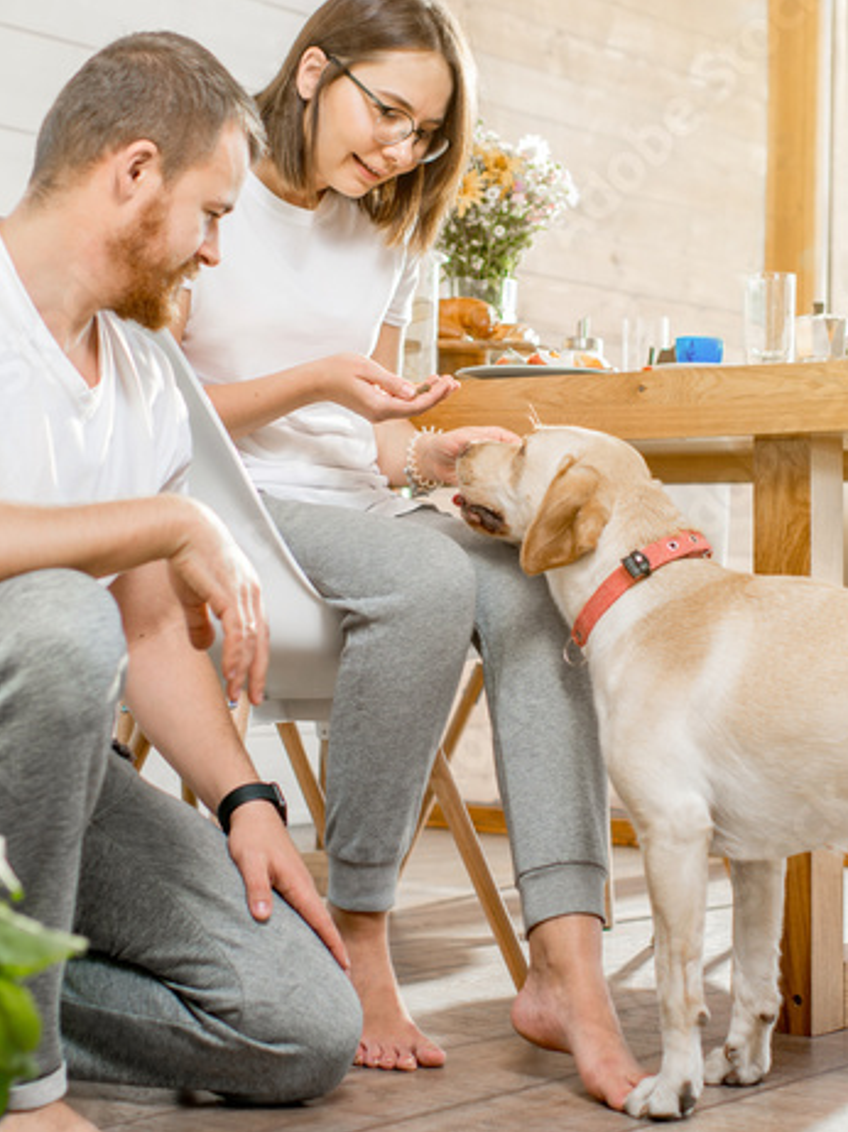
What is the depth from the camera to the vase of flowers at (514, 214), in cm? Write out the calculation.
Edge pixels: (536, 135), (481, 299)
Actual size parallel to the image plane ≈ 31.6 cm
Size in pixels = √((536 − 481)² + (299 − 135)²) = 173 px
Focal length ≈ 1810 px
Distance from the camera = focal length × actual size ÷ size in pixels = 1810 × 31.6 ÷ 173 = 330.6 cm
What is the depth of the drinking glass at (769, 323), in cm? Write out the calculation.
Edge pixels: (769, 272), (769, 362)
Actual size parallel to the image plane ≈ 14.0 cm
Size in pixels = 362 − 272 = 90 px
Distance from the camera = focal length × actual size ÷ size in pixels = 1810 × 14.0 ÷ 90 = 281.6 cm
